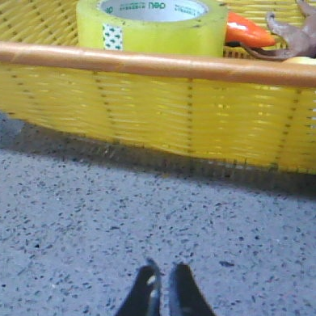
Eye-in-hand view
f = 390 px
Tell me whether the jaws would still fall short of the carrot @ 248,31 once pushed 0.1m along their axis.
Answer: yep
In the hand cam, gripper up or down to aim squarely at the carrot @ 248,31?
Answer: up
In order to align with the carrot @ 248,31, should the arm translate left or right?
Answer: right
